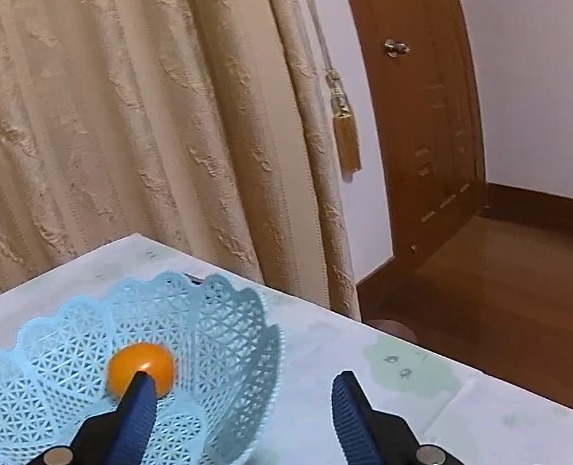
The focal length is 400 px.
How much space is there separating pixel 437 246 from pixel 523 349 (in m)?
0.75

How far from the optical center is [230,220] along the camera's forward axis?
0.86 metres

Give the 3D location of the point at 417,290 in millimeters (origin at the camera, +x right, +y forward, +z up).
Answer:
(566, 1619, -236)

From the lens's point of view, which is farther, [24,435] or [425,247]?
[425,247]

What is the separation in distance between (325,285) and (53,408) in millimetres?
863

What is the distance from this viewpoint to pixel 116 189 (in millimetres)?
762

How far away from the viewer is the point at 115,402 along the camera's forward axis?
224 millimetres

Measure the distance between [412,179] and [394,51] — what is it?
0.53 metres

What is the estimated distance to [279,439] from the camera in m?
0.18

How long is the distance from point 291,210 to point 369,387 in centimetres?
73.7

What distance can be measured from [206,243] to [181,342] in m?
0.65

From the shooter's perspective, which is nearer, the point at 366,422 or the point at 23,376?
the point at 366,422

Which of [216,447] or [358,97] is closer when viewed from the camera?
[216,447]

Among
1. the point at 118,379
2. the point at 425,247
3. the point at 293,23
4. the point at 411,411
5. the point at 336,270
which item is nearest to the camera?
the point at 411,411

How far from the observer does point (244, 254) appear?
0.90m

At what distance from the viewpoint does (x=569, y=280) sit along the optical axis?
1429 mm

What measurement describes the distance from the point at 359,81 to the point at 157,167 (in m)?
0.83

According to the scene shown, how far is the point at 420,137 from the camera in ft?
5.21

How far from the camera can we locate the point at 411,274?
1.70 m

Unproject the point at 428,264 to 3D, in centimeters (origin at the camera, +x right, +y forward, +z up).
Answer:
(67.7, 179.2, -13.6)

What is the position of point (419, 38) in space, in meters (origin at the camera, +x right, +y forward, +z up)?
(0.596, 1.518, 0.859)

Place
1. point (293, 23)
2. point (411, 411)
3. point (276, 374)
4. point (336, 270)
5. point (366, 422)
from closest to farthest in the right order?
point (366, 422)
point (276, 374)
point (411, 411)
point (293, 23)
point (336, 270)

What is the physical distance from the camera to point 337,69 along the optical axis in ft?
3.93
